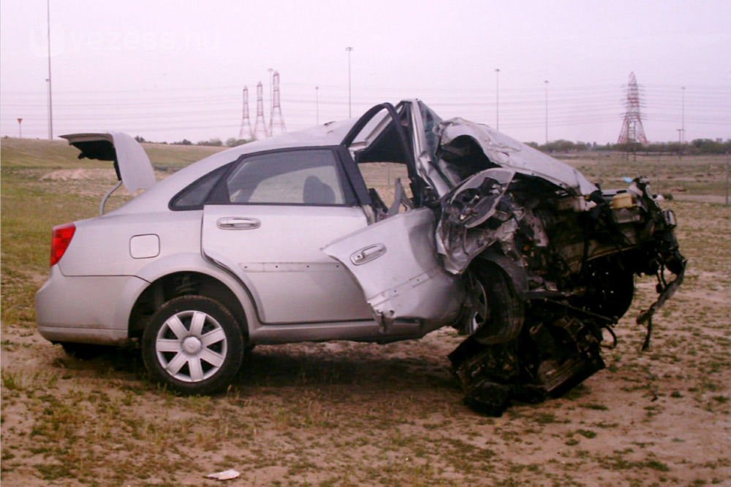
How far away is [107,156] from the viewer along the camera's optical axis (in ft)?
23.8

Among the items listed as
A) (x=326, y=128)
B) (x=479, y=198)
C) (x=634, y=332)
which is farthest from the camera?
(x=634, y=332)

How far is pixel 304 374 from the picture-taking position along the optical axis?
268 inches

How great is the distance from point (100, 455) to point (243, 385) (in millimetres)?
1814

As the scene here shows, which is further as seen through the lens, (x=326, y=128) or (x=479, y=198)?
(x=326, y=128)

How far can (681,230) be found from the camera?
18.2 meters

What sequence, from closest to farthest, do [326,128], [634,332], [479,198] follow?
[479,198]
[326,128]
[634,332]

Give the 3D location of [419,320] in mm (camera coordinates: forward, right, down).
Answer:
(5793, 353, 502)

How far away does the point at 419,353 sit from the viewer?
25.4 ft

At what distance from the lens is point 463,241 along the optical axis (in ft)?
19.1

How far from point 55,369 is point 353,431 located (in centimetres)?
246

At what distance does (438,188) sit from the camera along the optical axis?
6121mm

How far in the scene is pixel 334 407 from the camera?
600 centimetres

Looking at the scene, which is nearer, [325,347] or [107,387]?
[107,387]

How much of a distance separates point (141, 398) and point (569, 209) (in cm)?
317

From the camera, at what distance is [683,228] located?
1845cm

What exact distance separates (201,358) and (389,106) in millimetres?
2235

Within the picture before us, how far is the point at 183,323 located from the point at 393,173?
2312 cm

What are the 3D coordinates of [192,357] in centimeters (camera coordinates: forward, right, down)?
(601, -116, 77)

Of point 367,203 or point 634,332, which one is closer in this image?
point 367,203

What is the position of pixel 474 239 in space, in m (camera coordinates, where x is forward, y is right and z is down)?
(5.82, 0.71, -0.03)

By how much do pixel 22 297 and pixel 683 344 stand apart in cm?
656

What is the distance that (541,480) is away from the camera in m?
4.69
